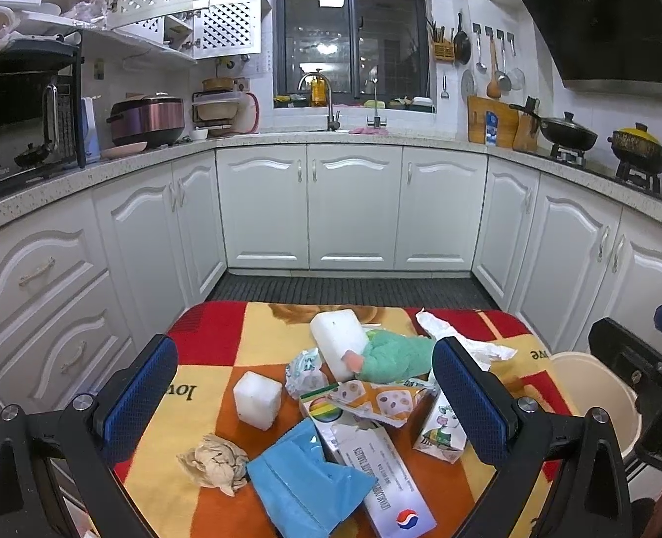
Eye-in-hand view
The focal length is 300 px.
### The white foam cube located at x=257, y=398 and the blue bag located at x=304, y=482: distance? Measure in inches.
I'd say 3.6 inches.

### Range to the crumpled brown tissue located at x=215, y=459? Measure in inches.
Looks like 8.2 inches.

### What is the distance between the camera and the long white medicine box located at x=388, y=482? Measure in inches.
7.7 inches, roughly.

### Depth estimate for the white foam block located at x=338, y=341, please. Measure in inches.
Around 13.2 inches.

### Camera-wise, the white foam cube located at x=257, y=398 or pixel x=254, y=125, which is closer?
The nearer one is the white foam cube located at x=257, y=398.

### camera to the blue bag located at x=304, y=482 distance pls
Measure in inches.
Roughly 7.6 inches.

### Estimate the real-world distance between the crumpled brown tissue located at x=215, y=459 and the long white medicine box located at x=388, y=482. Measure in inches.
My estimate is 5.6 inches.

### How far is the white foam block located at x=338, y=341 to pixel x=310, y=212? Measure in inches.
Approximately 46.6 inches.

